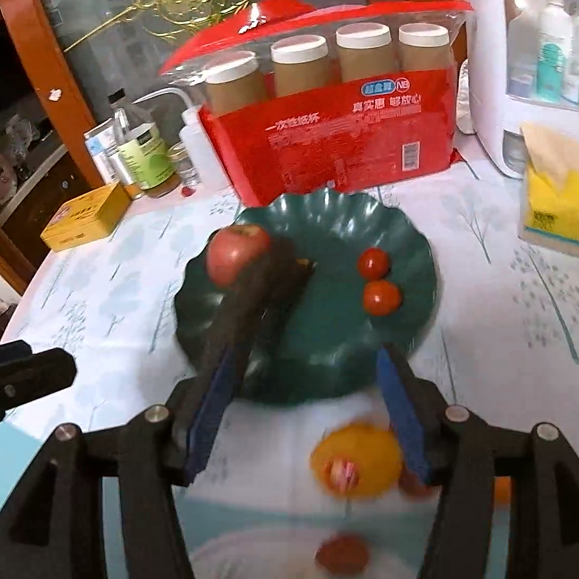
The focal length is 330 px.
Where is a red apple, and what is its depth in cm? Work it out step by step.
Pixel: (234, 246)
Endpoints: (207, 273), (258, 225)
Apparent span = √((258 − 207)² + (273 − 225)²) = 70 px
Real span ≈ 6.5 cm
Distance from the camera = focal length × real span / apparent span = 330 × 6.5 / 70 = 30.6 cm
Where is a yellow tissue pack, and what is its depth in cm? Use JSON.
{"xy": [577, 212], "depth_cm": 22.4}
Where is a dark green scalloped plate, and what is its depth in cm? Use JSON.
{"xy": [323, 354], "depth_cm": 25.3}
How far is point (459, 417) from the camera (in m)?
0.07
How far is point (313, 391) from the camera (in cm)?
22.1
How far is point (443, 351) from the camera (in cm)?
23.4
